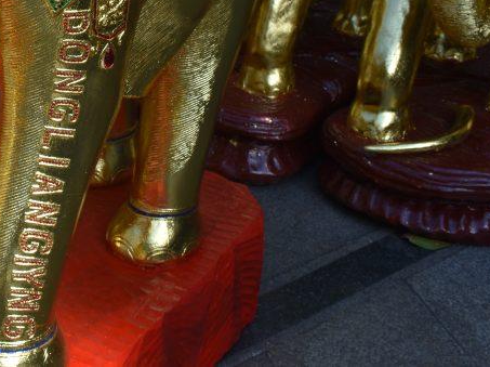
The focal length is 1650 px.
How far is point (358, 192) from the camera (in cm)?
316.1
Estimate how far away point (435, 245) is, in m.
3.070
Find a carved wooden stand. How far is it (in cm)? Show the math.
Pixel: (291, 115)
Edge pixels: (229, 177), (346, 37)
Apparent size = √((346 − 229)² + (177 − 37)²) = 182 px
Actual size ≈ 36.7 cm
Depth = focal length × actual size ÷ apparent size = 1650 × 36.7 ÷ 182 = 332.7 cm
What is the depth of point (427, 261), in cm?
301.5
